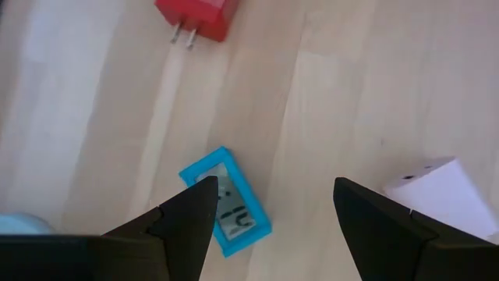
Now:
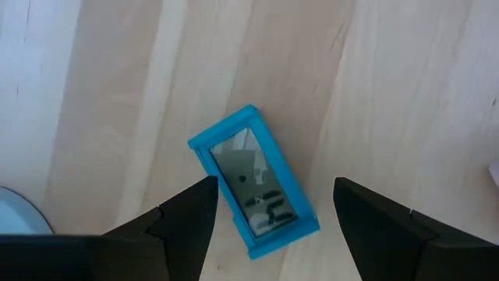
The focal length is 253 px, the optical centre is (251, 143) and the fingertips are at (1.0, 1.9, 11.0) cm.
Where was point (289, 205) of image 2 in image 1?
[251, 216]
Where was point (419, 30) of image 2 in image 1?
[334, 96]
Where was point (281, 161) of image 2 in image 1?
[244, 185]
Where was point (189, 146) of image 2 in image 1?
[180, 176]
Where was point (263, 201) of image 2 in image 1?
[233, 214]
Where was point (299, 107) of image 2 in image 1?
[257, 147]
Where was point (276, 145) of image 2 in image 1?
[241, 174]
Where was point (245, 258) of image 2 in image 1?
[221, 257]
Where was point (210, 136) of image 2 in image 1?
[195, 169]
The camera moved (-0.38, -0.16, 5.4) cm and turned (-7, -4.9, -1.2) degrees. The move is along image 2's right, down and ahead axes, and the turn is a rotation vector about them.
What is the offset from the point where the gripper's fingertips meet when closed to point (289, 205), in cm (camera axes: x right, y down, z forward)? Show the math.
Same point in image 1: (251, 216)
Lens distortion: small
Without the rotation = (251, 216) rotated by (7, 4.9, 1.2) degrees = (271, 184)
Shift in y = 184 − 205 = -21 px
Pixels from centre = 184 − 143 = 41 px
Depth = (focal length × move down − pixels from centre × move ahead) / shift = (253 × (-0.16) − 41 × 5.4) / (-21) = (-40.48 − 221.4) / (-21) = -261.88 / (-21) = 12.5 cm
Right of the camera = (x − centre x) × depth / focal length = (289 − 251) × 12.5 / 253 = 1.9 cm
Down from the camera = (y − centre y) × depth / focal length = (205 − 143) × 12.5 / 253 = 3.1 cm
Offset = (right, down, depth) − fingertips = (1.9, 3.1, 12.5) − (1.0, 1.9, 11.0) = (0.9, 1.2, 1.5) cm
Between the fingers? maybe
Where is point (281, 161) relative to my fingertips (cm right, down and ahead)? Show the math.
Same point in image 1: (244, 185)
Lens distortion: small
Without the rotation = (244, 185) rotated by (7, 4.9, 1.2) degrees = (265, 154)
Shift in x = 265 − 281 = -16 px
Pixels from centre = 265 − 251 = 14 px
Depth = (focal length × move right − pixels from centre × move ahead) / shift = (253 × (-0.38) − 14 × 5.4) / (-16) = (-96.14 − 75.6) / (-16) = -171.74 / (-16) = 10.7 cm
Right of the camera = (x − centre x) × depth / focal length = (281 − 251) × 10.7 / 253 = 1.3 cm
Down from the camera = (y − centre y) × depth / focal length = (161 − 143) × 10.7 / 253 = 0.8 cm
Offset = (right, down, depth) − fingertips = (1.3, 0.8, 10.7) − (1.0, 1.9, 11.0) = (0.3, -1.1, -0.3) cm
Between the fingers? maybe
